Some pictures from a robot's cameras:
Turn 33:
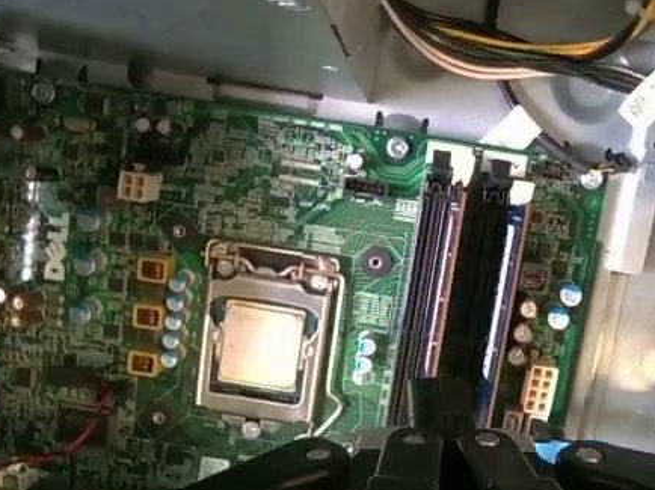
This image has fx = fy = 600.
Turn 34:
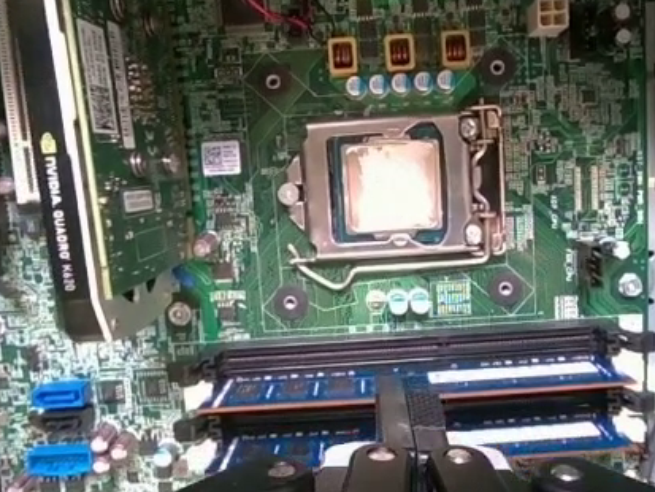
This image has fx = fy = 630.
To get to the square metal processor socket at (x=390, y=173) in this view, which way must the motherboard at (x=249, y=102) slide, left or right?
right
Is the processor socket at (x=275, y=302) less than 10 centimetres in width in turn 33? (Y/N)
Y
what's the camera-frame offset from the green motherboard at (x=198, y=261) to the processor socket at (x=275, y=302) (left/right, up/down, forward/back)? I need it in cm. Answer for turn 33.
3.0 centimetres right, then 1.5 centimetres down, then 0.2 centimetres back
